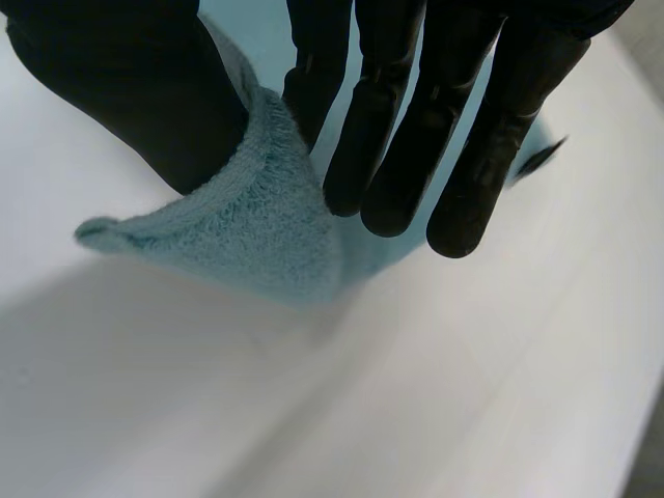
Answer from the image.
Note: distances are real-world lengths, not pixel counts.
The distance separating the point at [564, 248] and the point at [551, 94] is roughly 17.1 cm.
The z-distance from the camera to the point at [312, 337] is 21.3 cm.
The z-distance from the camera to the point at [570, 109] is 41.9 cm.
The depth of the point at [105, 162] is 18.8 cm.
